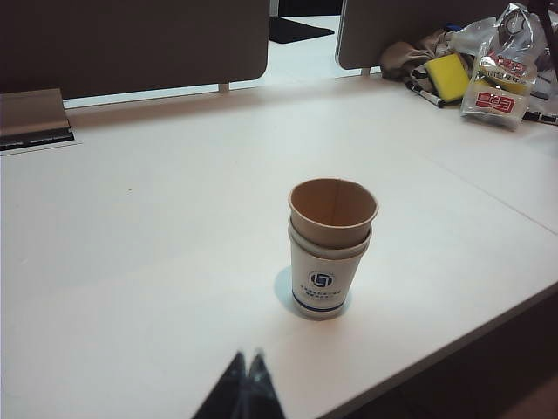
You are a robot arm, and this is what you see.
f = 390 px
Checking: how far is the tan-brown cup at (334,211) from my camera right now? Report lengths in cm.
about 37.4 centimetres
Distance from the white cup at (321,280) to the spot at pixel (181,230)? Report lengths in cm.
about 21.0 centimetres
Which one is closer to the lens, the yellow sponge at (452,77) or the spot at pixel (29,372), in this image?
the spot at pixel (29,372)
What's the distance to the spot at pixel (21,216) from the camera position? Report lengths in cm.
about 48.0 centimetres
How much is the distance from the spot at pixel (29,372) to the yellow sponge at (452,77)? Report lengths in cm.
about 92.1 centimetres
Which object, the spot at pixel (510,74) or the white cup at (321,280), has more distance to the camera?
the spot at pixel (510,74)
From the camera, how far is the spot at pixel (321,167)? Report lengths in cm.
about 63.0 centimetres
